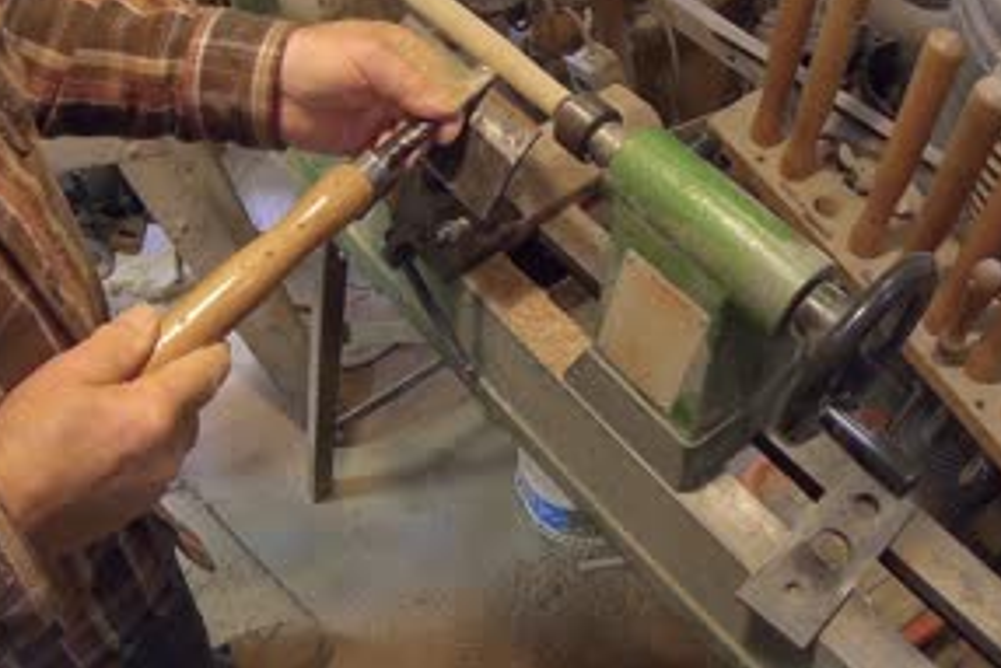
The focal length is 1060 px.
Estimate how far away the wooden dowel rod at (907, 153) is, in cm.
94.3
